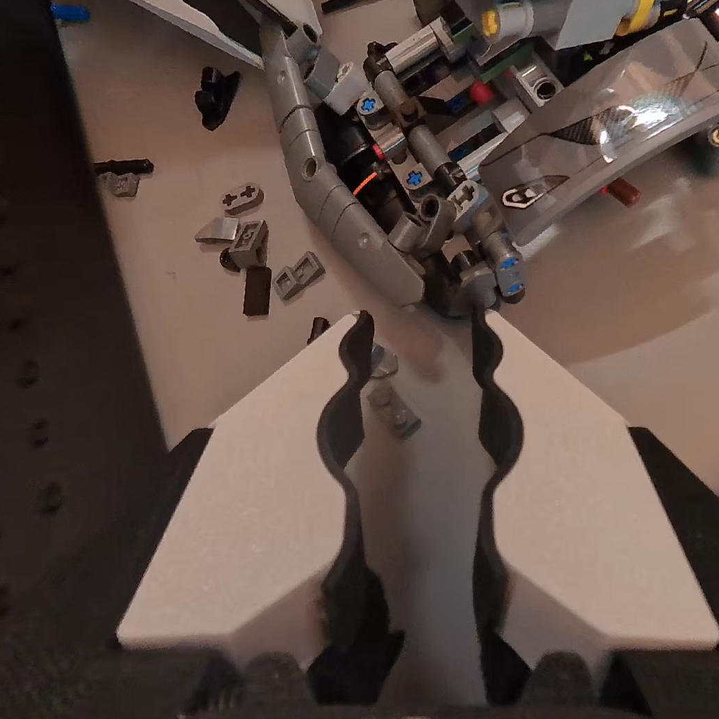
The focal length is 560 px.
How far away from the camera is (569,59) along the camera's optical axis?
136 mm

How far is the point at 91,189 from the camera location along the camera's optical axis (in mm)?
227

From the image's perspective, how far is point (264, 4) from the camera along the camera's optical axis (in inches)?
6.89

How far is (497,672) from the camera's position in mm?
137

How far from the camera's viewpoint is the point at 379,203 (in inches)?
6.83

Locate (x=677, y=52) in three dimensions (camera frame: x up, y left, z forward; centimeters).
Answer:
(6.4, -6.8, 11.0)

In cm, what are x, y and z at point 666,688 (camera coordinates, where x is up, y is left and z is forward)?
(-3.5, -3.3, 5.4)

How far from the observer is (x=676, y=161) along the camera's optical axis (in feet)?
0.499

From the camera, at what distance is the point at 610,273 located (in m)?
0.152

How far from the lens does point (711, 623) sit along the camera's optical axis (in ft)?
0.194

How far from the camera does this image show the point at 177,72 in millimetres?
235
